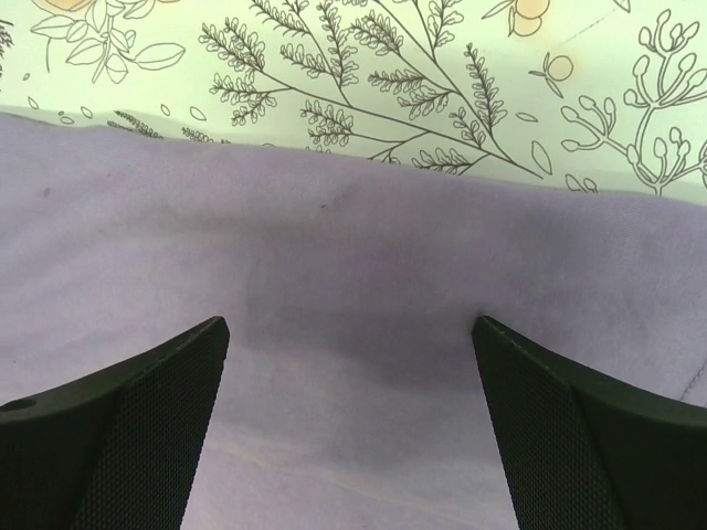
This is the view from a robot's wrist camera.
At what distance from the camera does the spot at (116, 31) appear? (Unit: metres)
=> Its depth is about 0.153 metres.
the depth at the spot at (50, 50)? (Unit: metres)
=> Close to 0.161 metres.
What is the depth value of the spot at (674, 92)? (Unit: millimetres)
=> The spot at (674, 92) sits about 122 millimetres away.
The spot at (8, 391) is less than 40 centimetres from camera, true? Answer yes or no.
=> Yes
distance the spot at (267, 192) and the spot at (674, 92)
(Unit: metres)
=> My estimate is 0.129 metres.
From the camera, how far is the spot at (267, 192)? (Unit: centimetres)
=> Approximately 15.7 centimetres.
